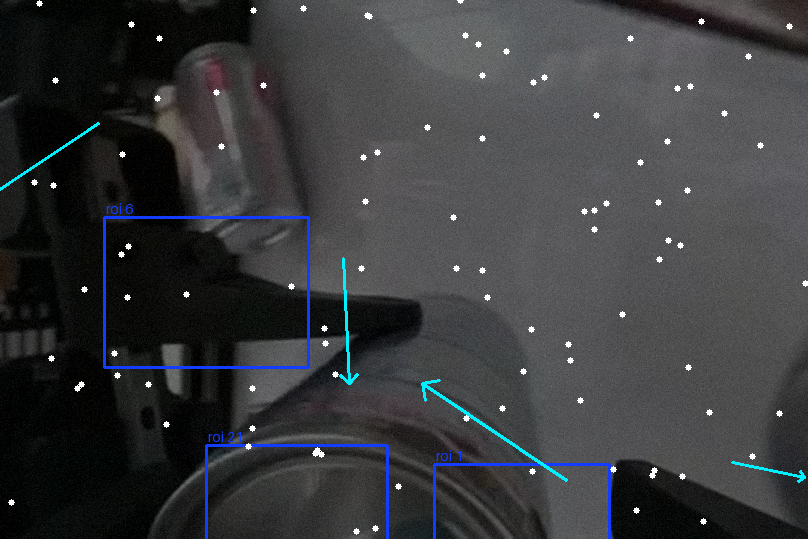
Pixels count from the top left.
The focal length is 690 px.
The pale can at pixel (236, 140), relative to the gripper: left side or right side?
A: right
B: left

B

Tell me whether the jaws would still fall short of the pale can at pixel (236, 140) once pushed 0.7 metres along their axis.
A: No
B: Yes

A

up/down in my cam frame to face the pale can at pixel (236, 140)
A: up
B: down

A

